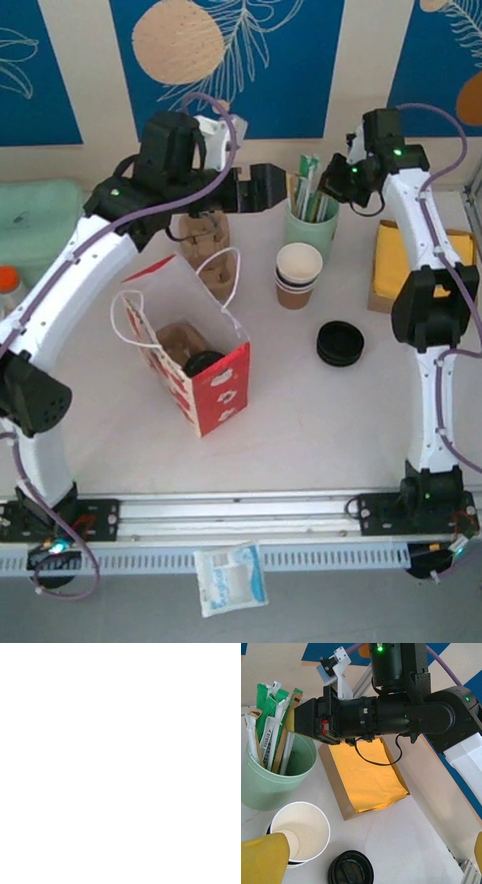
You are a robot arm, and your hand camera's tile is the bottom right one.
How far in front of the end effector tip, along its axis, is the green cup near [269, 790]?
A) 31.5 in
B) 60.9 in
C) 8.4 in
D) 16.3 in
C) 8.4 in
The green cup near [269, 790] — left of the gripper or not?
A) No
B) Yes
B) Yes
